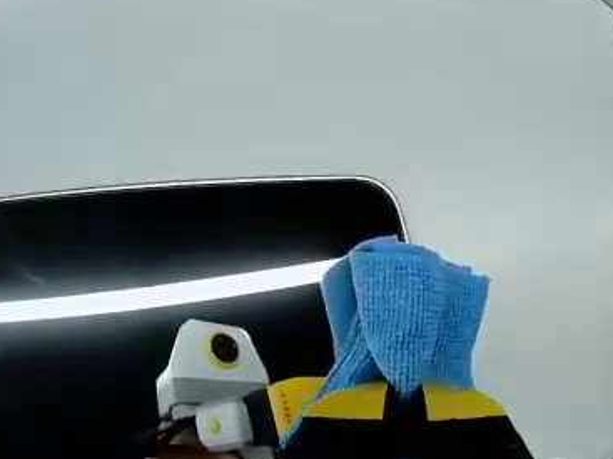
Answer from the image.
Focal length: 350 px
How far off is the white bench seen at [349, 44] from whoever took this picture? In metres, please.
0.196 m.
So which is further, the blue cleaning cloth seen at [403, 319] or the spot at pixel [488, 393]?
The spot at pixel [488, 393] is further away.
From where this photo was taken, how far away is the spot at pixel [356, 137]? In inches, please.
Maybe 6.8 in.
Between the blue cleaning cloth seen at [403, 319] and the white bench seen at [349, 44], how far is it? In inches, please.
~6.6 in
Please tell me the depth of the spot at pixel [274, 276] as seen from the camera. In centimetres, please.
Roughly 13.7 cm.
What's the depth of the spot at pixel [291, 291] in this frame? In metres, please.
Close to 0.137 m.
